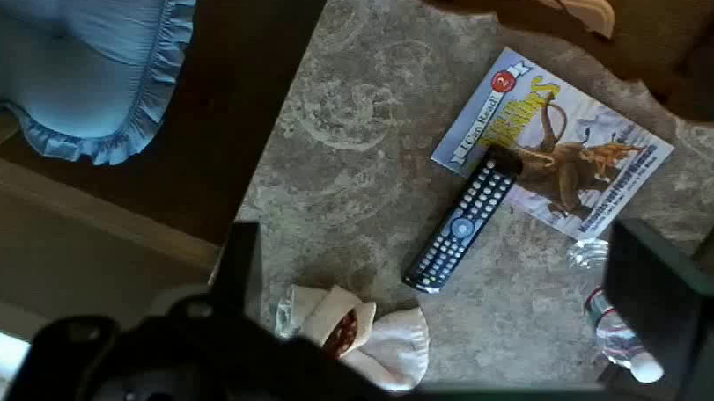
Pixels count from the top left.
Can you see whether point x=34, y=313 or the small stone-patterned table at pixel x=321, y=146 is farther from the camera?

Point x=34, y=313

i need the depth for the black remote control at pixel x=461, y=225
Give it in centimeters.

77.2 centimeters

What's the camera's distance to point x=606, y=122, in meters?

0.738 meters

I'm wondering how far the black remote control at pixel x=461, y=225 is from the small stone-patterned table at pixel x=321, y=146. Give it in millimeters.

190 millimeters

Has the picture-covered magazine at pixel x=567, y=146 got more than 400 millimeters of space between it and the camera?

Yep

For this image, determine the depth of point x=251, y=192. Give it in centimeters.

79.6 centimeters

